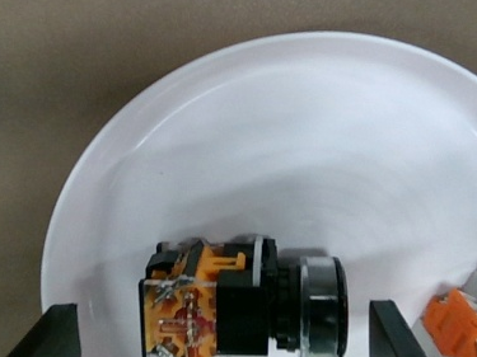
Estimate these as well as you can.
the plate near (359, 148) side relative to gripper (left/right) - right
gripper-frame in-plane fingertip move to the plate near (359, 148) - 0.047 m to the right; 0.053 m up
